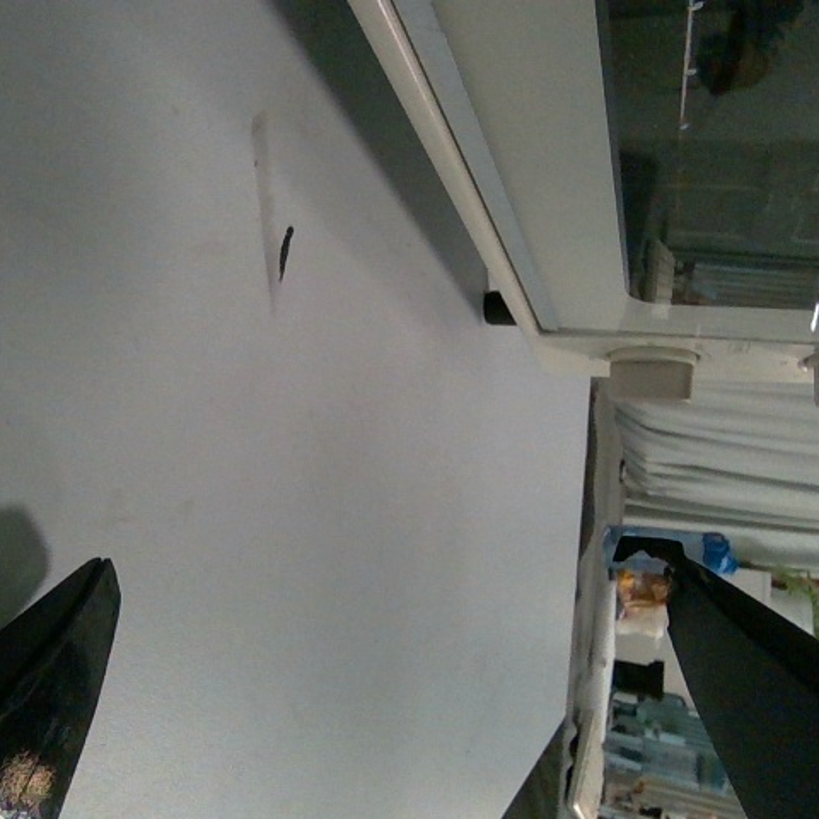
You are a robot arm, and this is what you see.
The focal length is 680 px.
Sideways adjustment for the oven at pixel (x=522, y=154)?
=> right: 4.1 centimetres
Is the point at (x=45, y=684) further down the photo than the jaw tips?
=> yes
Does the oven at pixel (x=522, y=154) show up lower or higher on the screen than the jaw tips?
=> higher
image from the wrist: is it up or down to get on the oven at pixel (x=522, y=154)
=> up
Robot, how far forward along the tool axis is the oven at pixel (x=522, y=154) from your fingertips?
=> 9.6 centimetres
